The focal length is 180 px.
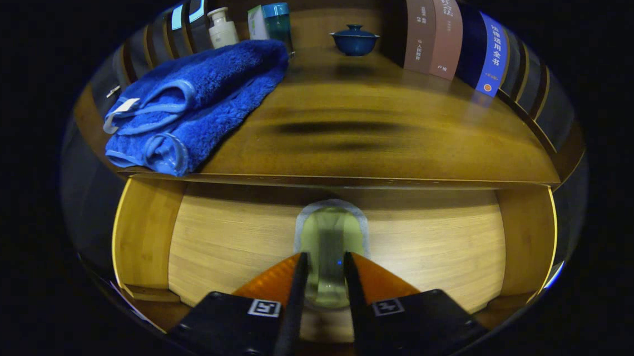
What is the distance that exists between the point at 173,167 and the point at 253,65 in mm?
108

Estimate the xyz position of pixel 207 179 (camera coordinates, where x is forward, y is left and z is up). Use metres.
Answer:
(0.100, 0.069, 0.000)

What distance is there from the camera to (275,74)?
15.0cm

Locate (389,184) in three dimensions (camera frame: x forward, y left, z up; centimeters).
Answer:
(8.6, -3.6, -0.3)

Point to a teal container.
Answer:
[278, 23]

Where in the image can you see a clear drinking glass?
[331, 235]

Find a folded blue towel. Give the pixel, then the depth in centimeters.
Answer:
[194, 103], 8.2 centimeters

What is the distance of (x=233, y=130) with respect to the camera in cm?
11.9

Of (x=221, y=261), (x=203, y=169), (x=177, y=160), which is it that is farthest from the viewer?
(x=221, y=261)

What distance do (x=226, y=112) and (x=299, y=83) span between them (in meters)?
0.09

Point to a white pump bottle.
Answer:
[222, 28]

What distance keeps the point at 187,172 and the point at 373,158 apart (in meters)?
0.11

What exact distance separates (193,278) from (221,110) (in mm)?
233

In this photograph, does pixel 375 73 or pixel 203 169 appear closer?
pixel 203 169

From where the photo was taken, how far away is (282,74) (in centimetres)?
16.4

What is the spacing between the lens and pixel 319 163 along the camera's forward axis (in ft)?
0.31

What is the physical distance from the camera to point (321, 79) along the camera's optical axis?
15.7 cm

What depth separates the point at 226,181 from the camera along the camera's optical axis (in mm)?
100

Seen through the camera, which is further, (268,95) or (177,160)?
(268,95)

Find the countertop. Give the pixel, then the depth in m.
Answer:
[389,143], 0.098 m

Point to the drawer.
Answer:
(227, 248)

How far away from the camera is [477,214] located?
0.17 m

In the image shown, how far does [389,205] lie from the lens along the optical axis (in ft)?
0.63
